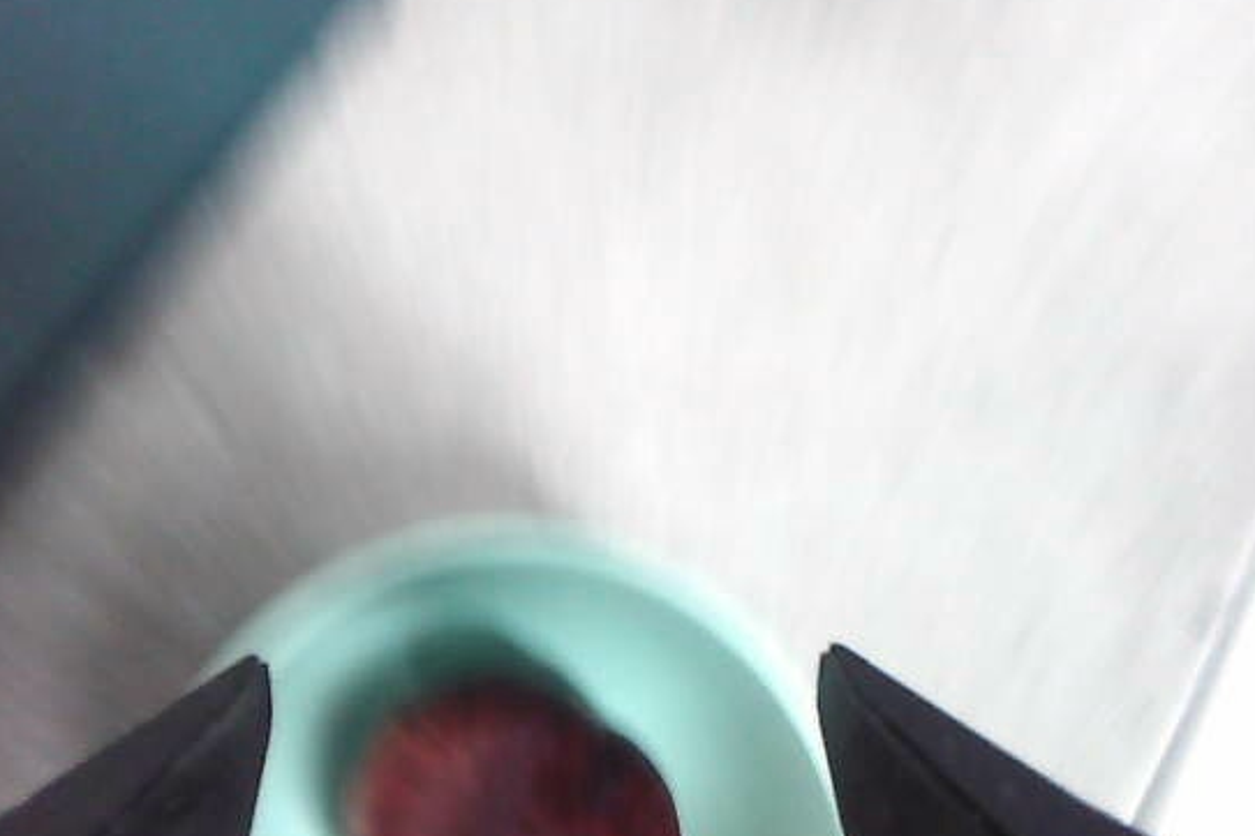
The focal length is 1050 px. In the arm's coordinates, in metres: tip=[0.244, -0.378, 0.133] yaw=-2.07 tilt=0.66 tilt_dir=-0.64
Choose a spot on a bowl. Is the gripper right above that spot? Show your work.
Bowl: at (717, 670)
Where the gripper would land: (514, 702)
Error right in the picture: about 0.040 m
Error up in the picture: about 0.006 m
Picture right, in the arm's axes = (cos(yaw), sin(yaw)) = (cos(-2.07), sin(-2.07)) = (-0.479, -0.878)
Picture up, in the arm's axes = (-sin(yaw), cos(yaw)) = (0.878, -0.479)
Move = error right * picture right + error up * picture up = 0.040 * (-0.479, -0.878) + 0.006 * (0.878, -0.479) = (-0.014, -0.038) m
New position = tip + move = (0.244, -0.378) + (-0.014, -0.038) = (0.230, -0.416) m
Distance to move = sqrt((-0.014)^2 + (-0.038)^2) = 0.040 m
Lined up (within 0.02 m)? 0.040 >= 0.02, so no
